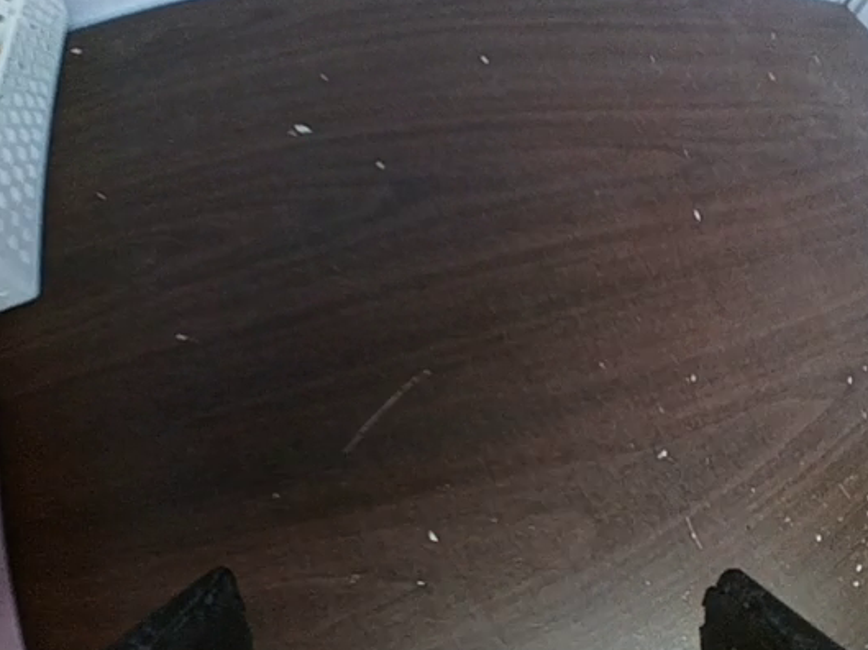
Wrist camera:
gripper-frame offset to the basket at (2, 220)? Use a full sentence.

The gripper-frame move from the fingertips to the basket is 22.6 cm to the left, 5.1 cm up and 13.4 cm forward.

